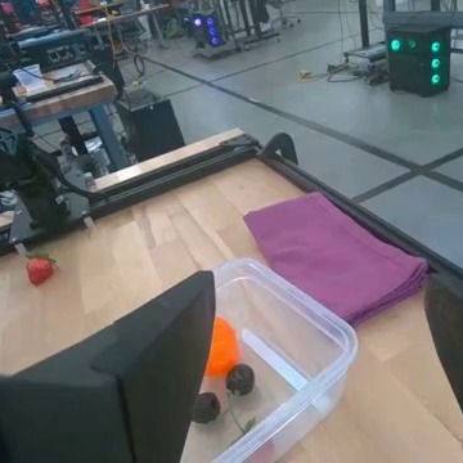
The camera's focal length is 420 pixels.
distance camera to the container located at (295, 338)	390 mm
left-right and up-down from the gripper axis to the container located at (295, 338)	left: 0 mm and down: 178 mm
L/R of the purple cloth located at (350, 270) w.r.t. gripper	right
the purple cloth depth value	442 mm
